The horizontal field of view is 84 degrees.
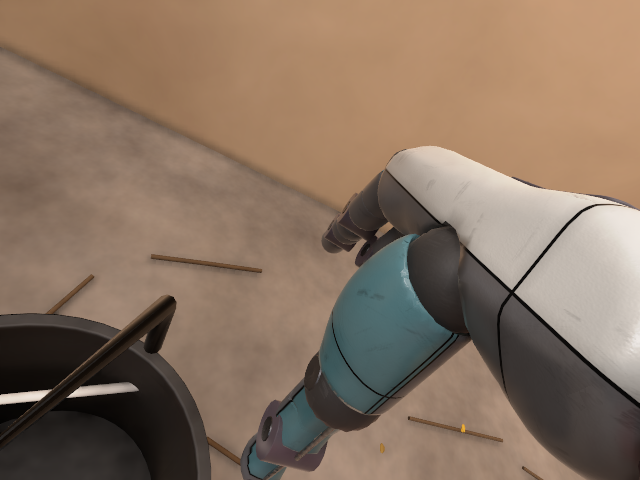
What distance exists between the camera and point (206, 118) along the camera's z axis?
1009 millimetres

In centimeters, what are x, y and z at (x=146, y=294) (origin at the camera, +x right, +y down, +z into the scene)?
(-35.1, 11.0, 71.6)

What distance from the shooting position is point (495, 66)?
2.692 ft

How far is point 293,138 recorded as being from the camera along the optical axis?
1016mm

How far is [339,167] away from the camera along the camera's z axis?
1.063 m

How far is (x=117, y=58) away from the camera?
3.028 ft

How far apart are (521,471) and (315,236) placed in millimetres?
794

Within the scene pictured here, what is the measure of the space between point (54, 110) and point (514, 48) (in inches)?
43.85

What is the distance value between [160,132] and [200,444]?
36.00 inches

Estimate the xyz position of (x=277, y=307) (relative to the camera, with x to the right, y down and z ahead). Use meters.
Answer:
(-0.101, 0.160, 0.840)

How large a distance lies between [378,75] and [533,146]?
1.499ft

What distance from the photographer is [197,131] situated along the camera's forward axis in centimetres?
104.1

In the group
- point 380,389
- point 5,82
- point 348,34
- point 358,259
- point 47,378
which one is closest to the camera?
point 380,389

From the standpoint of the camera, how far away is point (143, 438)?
20.21 inches

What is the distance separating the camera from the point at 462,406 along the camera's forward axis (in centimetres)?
91.4

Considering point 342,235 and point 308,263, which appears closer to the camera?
point 342,235

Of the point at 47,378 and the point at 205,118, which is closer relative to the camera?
the point at 47,378

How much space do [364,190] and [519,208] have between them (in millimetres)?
105

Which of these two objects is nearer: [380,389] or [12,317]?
[380,389]

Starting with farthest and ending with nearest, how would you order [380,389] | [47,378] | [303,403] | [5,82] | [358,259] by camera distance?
[5,82] → [47,378] → [358,259] → [303,403] → [380,389]

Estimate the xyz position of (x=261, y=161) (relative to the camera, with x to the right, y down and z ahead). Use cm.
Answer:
(-17.9, -24.0, 108.5)

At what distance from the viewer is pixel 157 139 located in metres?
0.998

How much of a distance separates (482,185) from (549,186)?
111.4 cm
